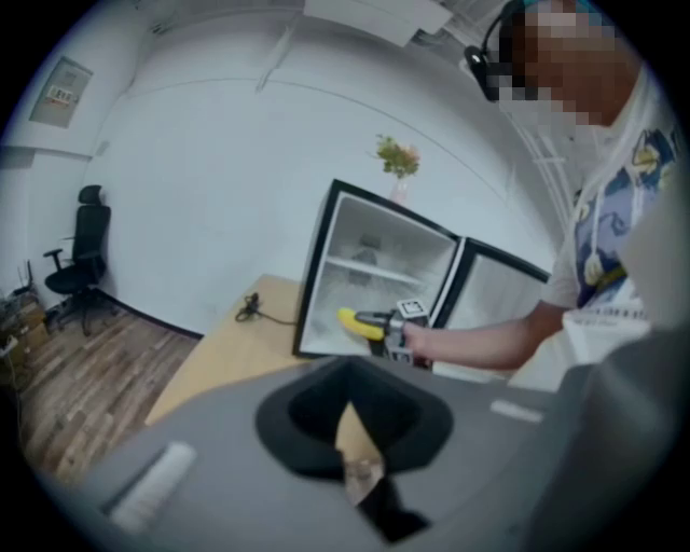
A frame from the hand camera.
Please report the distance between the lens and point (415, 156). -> 46.9 cm
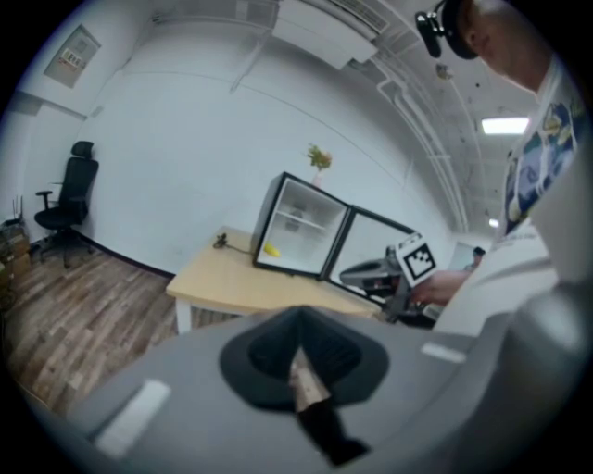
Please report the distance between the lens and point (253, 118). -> 102.8 cm
